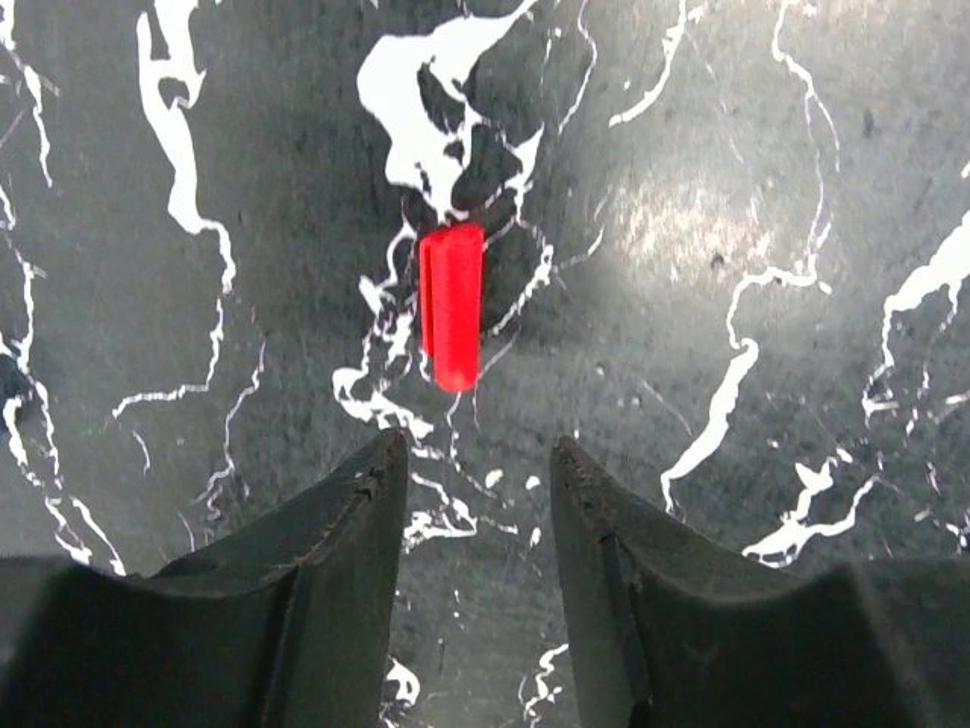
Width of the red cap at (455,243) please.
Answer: 1.4 cm
